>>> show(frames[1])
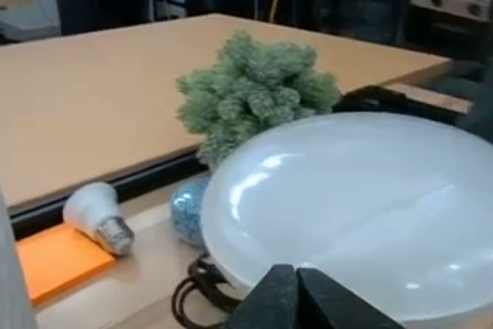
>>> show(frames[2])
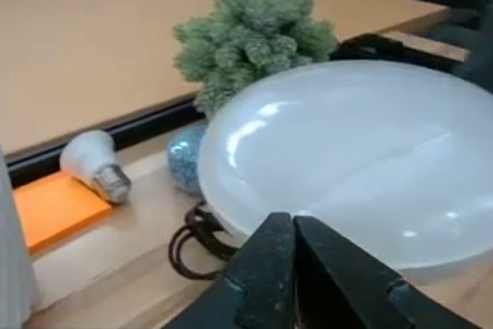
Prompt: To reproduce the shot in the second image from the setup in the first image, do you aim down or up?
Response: Down.

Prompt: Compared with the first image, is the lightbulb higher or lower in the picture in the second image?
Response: Higher.

